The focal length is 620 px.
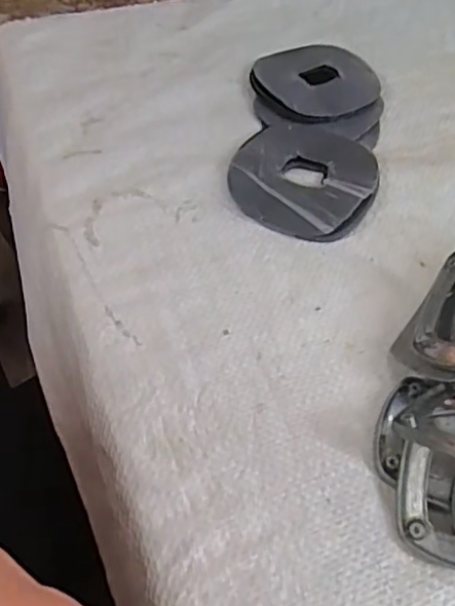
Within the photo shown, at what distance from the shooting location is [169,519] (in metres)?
0.27

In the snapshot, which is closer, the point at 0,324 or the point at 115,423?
the point at 115,423

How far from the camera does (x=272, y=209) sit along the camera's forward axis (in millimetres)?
350

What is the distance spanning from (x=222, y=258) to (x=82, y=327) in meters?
0.08

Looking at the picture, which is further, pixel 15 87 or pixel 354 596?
pixel 15 87

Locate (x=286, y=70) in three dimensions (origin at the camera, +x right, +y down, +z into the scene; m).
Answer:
(0.041, -0.164, 0.422)

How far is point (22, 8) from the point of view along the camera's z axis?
1.555ft

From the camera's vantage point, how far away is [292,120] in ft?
1.27

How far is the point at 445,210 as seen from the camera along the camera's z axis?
353mm

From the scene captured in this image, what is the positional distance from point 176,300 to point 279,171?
0.350 ft

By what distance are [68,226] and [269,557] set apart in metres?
0.20

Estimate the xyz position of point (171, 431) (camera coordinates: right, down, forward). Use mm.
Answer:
(-25, 58, 285)

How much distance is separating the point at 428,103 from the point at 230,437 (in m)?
0.28

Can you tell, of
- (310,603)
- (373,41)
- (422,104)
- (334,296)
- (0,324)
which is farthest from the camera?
(0,324)

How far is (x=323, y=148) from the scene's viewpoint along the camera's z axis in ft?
1.22

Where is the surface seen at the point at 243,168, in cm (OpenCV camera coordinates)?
(1.0, -8.0, 36.3)

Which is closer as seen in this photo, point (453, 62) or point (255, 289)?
point (255, 289)

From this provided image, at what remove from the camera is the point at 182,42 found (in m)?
0.45

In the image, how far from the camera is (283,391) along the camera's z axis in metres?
0.29

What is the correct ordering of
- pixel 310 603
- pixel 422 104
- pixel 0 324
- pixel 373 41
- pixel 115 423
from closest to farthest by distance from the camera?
pixel 310 603 < pixel 115 423 < pixel 422 104 < pixel 373 41 < pixel 0 324

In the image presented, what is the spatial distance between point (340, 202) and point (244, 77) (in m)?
0.14

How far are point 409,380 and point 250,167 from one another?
0.519ft

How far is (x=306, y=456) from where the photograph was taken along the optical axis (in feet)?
0.91
